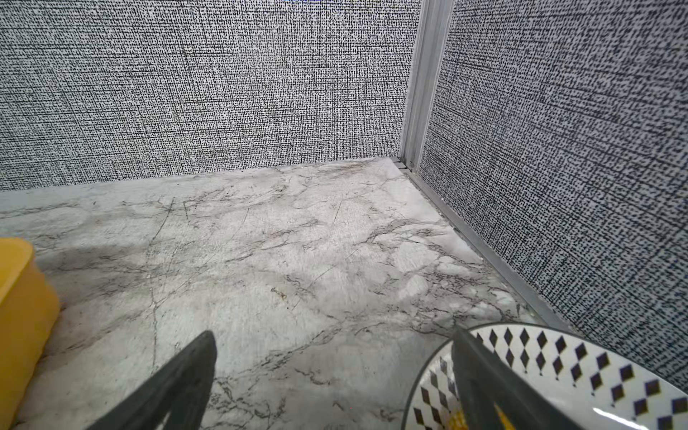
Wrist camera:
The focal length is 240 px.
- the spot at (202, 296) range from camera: 24.5 cm
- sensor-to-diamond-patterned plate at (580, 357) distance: 17.1 cm
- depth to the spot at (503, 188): 33.4 cm
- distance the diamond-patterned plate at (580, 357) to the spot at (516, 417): 17.2 cm
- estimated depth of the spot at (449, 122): 41.7 cm
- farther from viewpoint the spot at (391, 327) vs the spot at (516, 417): The spot at (391, 327)
